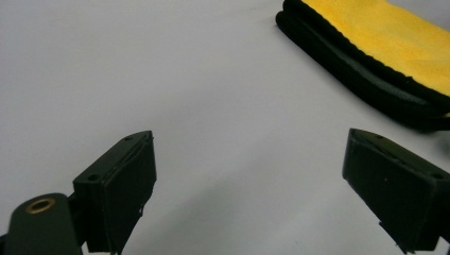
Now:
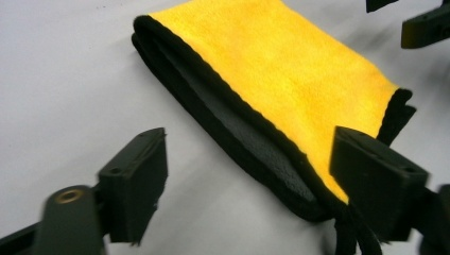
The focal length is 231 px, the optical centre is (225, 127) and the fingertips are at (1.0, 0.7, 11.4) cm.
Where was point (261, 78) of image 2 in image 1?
[371, 39]
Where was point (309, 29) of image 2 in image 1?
[409, 17]
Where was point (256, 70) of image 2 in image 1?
[367, 35]
